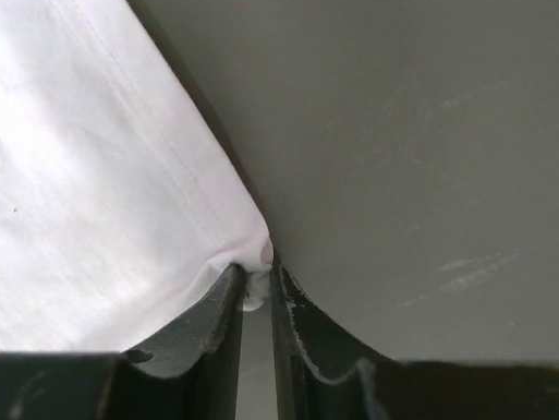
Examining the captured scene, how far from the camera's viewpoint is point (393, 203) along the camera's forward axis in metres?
0.146

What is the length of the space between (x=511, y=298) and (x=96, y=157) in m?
0.153

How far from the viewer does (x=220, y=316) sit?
0.312 feet

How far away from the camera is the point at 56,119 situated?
136 mm

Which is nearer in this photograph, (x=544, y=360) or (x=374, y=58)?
(x=374, y=58)

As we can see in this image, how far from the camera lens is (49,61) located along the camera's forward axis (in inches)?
5.18

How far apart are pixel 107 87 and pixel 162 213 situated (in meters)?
0.044

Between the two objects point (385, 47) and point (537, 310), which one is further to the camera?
point (537, 310)

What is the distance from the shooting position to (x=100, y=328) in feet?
0.513

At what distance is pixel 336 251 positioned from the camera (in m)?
0.150

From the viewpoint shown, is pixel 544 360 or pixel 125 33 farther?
pixel 544 360

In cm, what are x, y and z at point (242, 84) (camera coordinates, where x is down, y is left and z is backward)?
(-4.0, 1.2, -13.6)

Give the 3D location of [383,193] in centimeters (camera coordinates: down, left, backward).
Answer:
(-0.5, -3.5, -14.5)

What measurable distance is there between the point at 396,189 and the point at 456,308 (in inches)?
2.00

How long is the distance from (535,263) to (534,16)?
8.1 cm

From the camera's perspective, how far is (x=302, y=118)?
0.454ft

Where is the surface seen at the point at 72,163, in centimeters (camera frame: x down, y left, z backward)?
(-1.6, 6.9, -14.0)

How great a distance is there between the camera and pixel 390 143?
0.461ft

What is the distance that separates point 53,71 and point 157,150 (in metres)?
0.040

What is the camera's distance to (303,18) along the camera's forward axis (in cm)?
13.1

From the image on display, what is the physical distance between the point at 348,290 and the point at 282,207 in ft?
0.127
